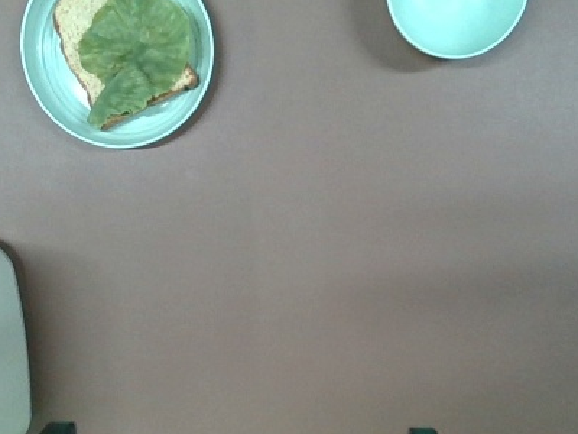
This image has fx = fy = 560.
### Determine the distance from the point at (x=23, y=32) to the point at (x=192, y=10). Answer in inches. Reply in plain English.
Measured point to point, the point at (x=23, y=32) and the point at (x=192, y=10) are 7 in apart.

### Estimate the real-world distance between the point at (x=405, y=391) and the point at (x=334, y=290). Answer in inches. Reply in plain English.
Measured in 3D, the distance from the point at (x=405, y=391) to the point at (x=334, y=290) is 6 in.

### what is distance between the point at (x=525, y=307) and the point at (x=464, y=318)
Answer in inches. Reply in plain English.
The point at (x=525, y=307) and the point at (x=464, y=318) are 3 in apart.

### is the camera less than 10 in away from the point at (x=192, y=10)
no

### Give me the range from the camera to the point at (x=405, y=391). Answer in inches. Reply in plain English.
In this image, the depth of the point at (x=405, y=391) is roughly 25 in.

### Give me the range from the camera to the point at (x=525, y=307). Answer in inches. Reply in plain English.
The camera's distance to the point at (x=525, y=307) comes out to 25 in.

### I want to know how far the point at (x=244, y=156) is from the camera. Answer in inches. Reply in plain English.
The z-distance from the camera to the point at (x=244, y=156) is 24 in.

